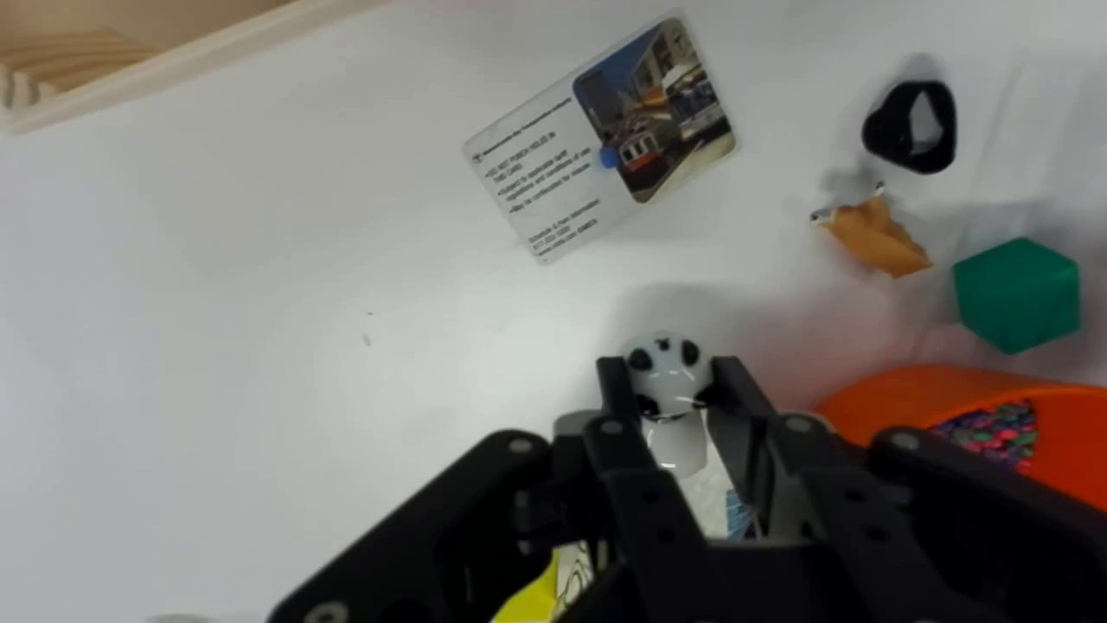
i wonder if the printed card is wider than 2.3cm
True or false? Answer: True.
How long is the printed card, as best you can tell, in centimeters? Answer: 8.5cm.
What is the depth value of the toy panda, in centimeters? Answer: 15.9cm.
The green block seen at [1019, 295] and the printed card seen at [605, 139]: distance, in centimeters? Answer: 16.1cm.
